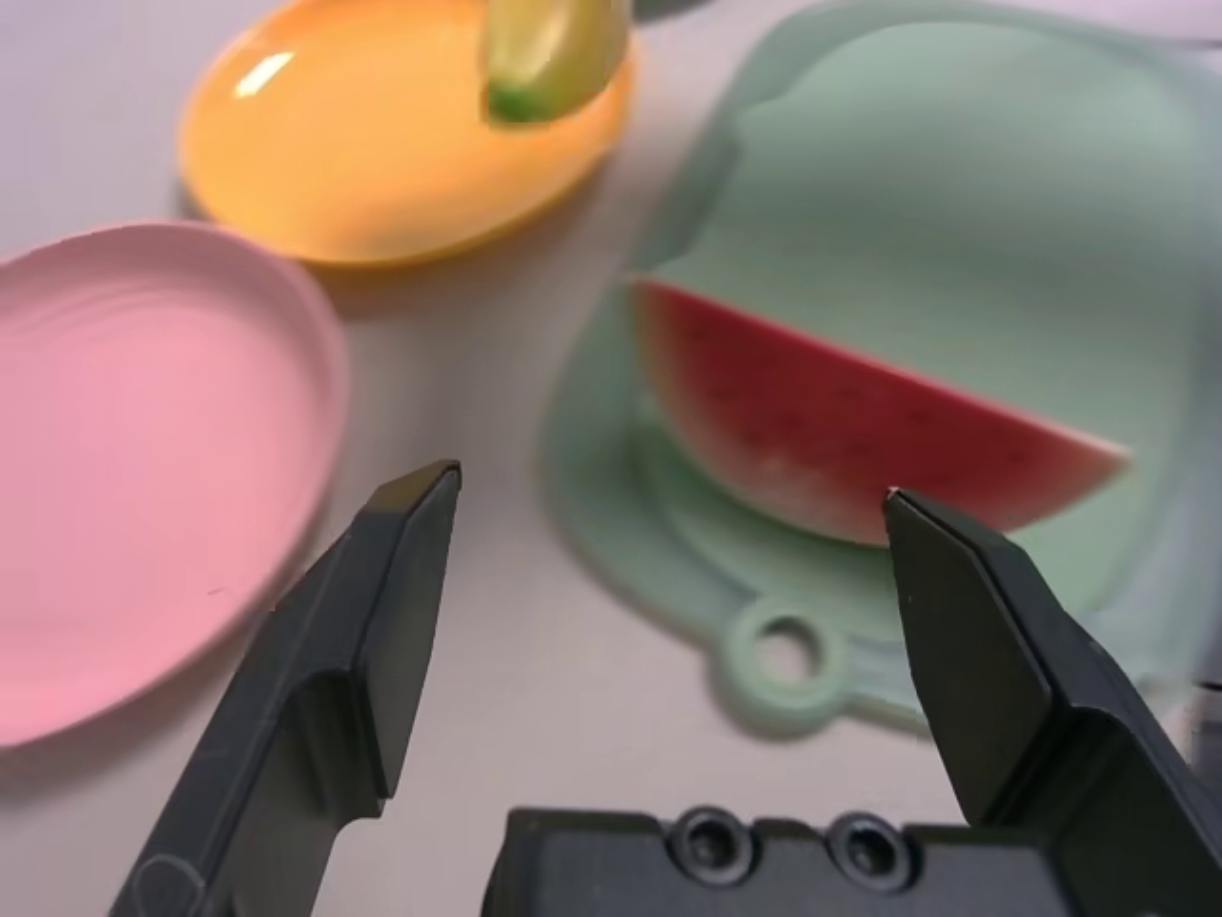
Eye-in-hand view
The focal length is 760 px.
<question>For the pink plate at x=176, y=358 to end up at the mint green plate at x=957, y=190, does it shift right or left?</question>
<answer>Right.</answer>
<question>quick one: does the watermelon wedge at x=808, y=428 move right or left to get to the pink plate at x=176, y=358?</question>
<answer>Left.</answer>
<question>Given the pink plate at x=176, y=358, is the mint green plate at x=957, y=190 down or up from it in the picture?</question>
<answer>Up.</answer>
<question>The watermelon wedge at x=808, y=428 stays put; to reach it, must the pink plate at x=176, y=358 move farther from the camera or closer to it?</question>
<answer>Closer.</answer>
